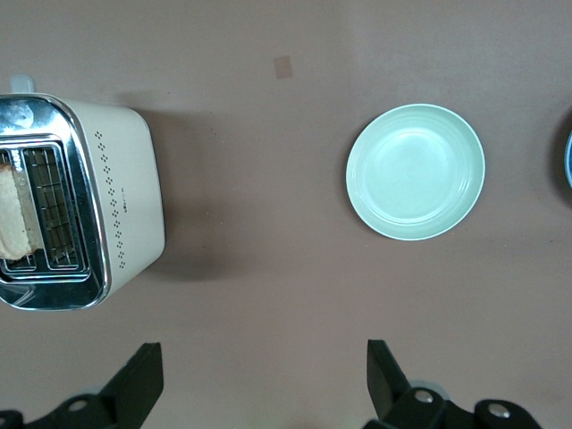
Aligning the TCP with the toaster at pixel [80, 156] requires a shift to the left.
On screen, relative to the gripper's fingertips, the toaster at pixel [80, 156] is higher.
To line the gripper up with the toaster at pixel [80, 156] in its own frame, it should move 21.4 centimetres to the left and 11.0 centimetres up.
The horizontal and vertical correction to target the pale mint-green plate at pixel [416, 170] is 20.0 centimetres to the right and 10.3 centimetres up.
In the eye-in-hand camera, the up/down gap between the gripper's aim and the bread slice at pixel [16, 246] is 1.3 centimetres up.
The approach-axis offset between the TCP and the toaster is 21.5 centimetres.
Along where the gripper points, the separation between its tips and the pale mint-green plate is 36.4 centimetres.
